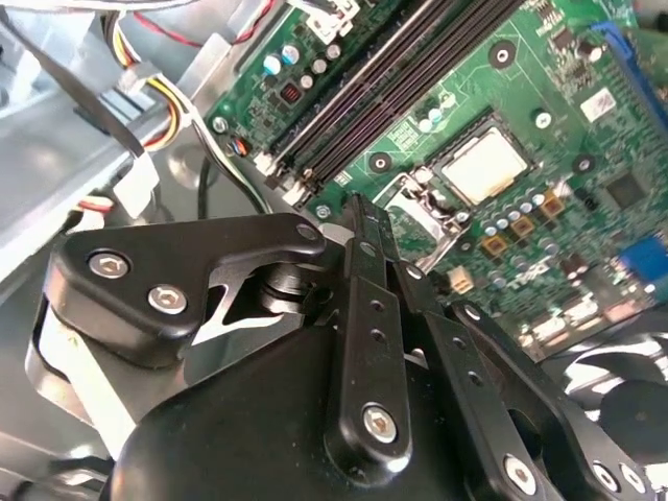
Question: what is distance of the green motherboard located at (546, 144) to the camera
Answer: 209 mm

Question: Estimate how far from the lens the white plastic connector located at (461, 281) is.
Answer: 248 mm

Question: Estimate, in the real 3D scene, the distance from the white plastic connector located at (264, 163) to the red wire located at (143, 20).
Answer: 89 mm

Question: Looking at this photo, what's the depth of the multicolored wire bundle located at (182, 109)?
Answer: 193 mm

